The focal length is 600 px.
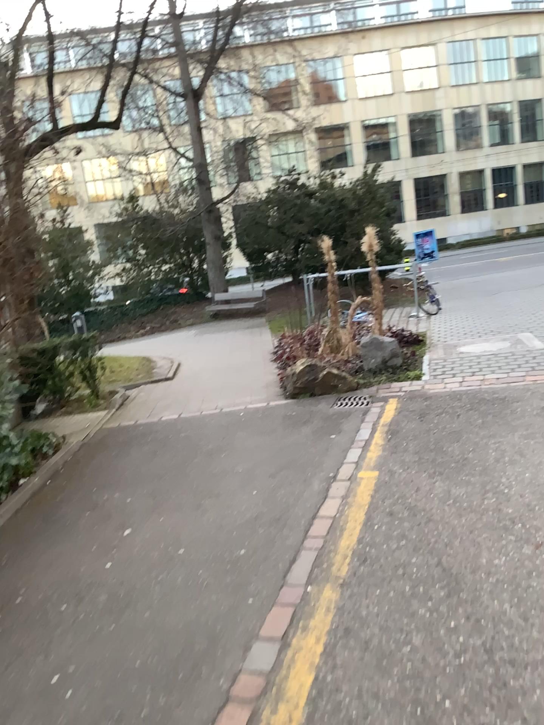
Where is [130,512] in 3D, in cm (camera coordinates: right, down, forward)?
(-94, 106, 401)

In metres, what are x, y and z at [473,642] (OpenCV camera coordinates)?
(0.76, 1.08, 2.24)

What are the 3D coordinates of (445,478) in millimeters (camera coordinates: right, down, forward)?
(1118, 797, 3855)

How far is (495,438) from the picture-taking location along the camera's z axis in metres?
4.44

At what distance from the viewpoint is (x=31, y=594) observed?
3074 mm

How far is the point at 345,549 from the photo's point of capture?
313cm

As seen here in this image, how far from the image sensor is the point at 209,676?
2293 millimetres

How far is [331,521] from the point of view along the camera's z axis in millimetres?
3496

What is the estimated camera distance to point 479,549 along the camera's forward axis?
290 cm

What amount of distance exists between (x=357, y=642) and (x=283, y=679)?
329 millimetres

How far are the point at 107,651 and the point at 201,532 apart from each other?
3.60ft

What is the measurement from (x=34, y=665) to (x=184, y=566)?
2.89ft

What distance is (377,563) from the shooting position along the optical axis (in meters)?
2.94

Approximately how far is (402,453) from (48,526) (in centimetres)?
252

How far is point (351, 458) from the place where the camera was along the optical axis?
177 inches

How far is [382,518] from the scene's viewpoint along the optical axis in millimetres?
3436
